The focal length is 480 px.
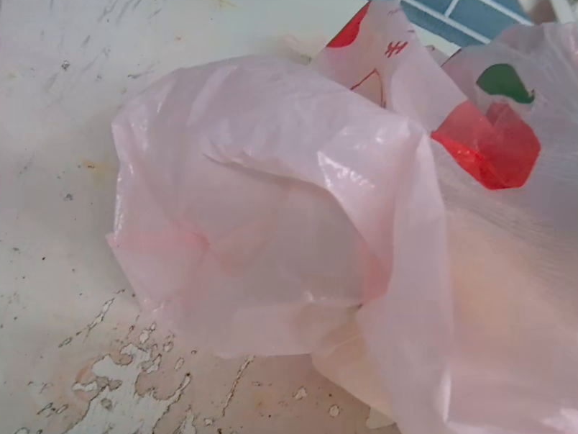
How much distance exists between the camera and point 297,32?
50.8cm

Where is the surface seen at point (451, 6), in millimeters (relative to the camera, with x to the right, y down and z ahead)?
(213, -250, 628)

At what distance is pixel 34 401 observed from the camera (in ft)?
0.837

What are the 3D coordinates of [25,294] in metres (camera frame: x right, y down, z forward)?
(-0.137, 0.040, 0.285)

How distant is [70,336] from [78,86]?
17.6cm

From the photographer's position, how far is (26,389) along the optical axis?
258 millimetres

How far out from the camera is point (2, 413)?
24.9 centimetres

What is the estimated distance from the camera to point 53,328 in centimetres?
27.7

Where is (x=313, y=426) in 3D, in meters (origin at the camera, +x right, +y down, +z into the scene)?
(0.015, 0.119, 0.283)

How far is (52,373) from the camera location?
265mm

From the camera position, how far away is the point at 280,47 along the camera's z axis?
0.485m

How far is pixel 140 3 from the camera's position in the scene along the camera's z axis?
45.1cm

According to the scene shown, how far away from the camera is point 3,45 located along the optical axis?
37.8 cm
